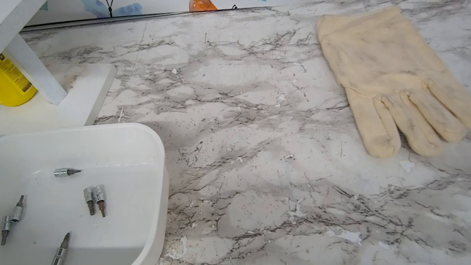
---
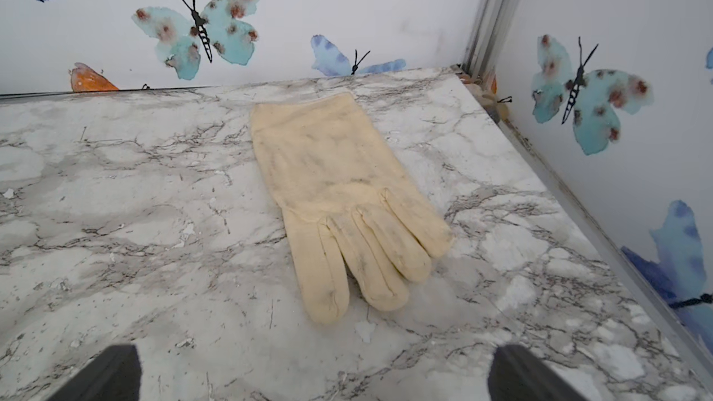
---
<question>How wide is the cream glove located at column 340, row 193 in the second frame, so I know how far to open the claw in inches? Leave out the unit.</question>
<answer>4.8</answer>
